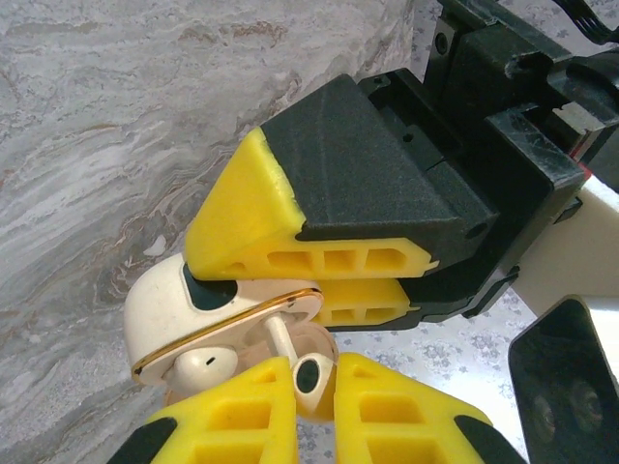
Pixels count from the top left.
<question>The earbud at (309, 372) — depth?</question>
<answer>Roughly 0.084 metres from the viewpoint.</answer>
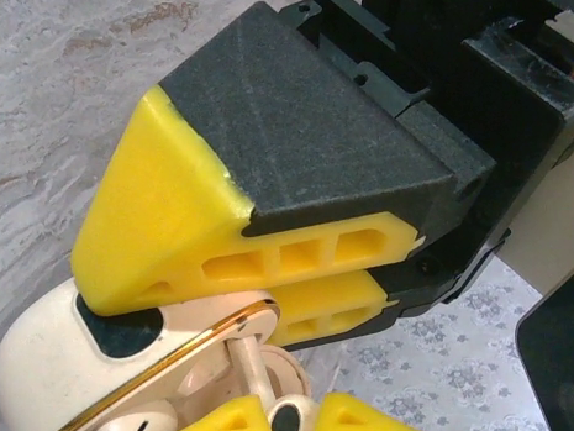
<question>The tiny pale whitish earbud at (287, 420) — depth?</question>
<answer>Roughly 0.082 metres from the viewpoint.</answer>
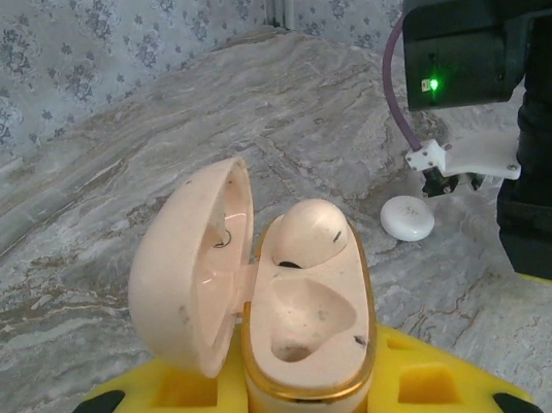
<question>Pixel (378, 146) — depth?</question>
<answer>Roughly 0.472 metres from the viewpoint.</answer>
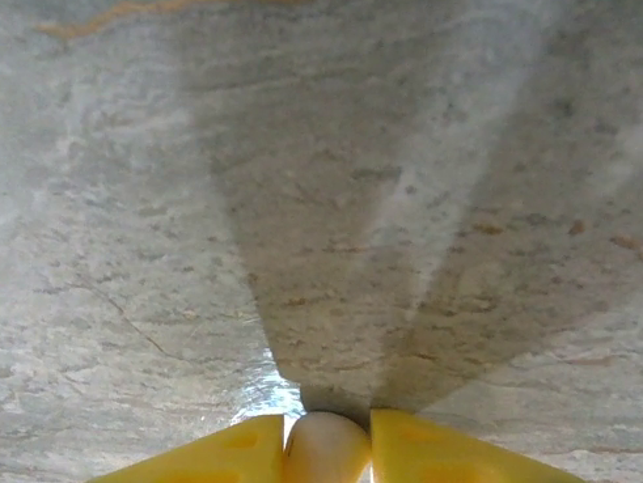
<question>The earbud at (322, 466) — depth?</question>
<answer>Roughly 0.082 metres from the viewpoint.</answer>
